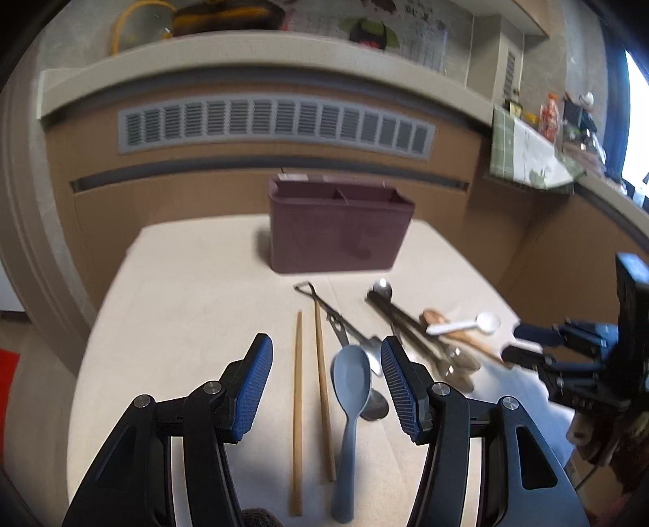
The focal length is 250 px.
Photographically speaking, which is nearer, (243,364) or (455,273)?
(243,364)

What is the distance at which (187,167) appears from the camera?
356 millimetres

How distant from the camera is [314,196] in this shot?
0.337 meters

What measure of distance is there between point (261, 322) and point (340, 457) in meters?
0.159

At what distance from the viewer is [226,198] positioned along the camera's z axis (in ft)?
1.332

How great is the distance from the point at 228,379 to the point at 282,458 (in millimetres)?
124

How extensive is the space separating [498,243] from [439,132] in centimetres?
47.1

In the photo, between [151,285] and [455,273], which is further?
[455,273]

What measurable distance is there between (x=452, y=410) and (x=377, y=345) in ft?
0.624

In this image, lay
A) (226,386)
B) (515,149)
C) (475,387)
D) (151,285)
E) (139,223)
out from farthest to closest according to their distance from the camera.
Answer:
(515,149) → (139,223) → (151,285) → (475,387) → (226,386)

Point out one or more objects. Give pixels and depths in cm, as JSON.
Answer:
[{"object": "chopsticks", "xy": [298, 397], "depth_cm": 19.6}]

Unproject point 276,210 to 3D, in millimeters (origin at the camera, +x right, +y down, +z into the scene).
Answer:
(-54, -70, 266)

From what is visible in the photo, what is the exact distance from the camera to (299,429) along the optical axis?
6.79 inches

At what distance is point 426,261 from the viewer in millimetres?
405

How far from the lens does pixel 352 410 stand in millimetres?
189

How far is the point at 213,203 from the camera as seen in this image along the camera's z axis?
40.3 cm

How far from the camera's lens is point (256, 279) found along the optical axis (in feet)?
1.017

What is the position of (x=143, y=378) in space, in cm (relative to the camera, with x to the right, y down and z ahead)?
(-17.1, 9.9, 17.4)
